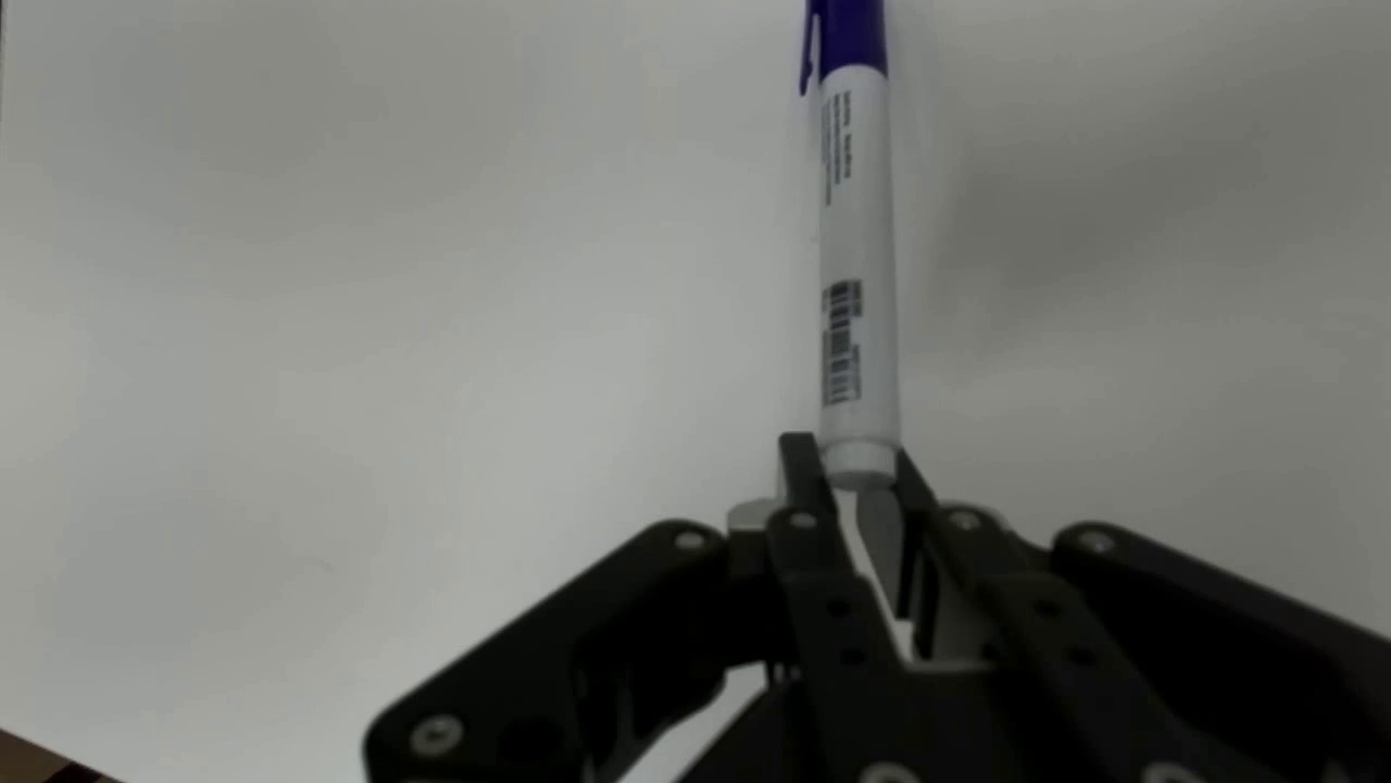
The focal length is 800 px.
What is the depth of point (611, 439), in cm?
24.4
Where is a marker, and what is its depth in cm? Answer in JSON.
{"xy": [856, 306], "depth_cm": 15.9}
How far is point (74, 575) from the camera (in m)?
0.292
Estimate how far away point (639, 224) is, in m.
0.228
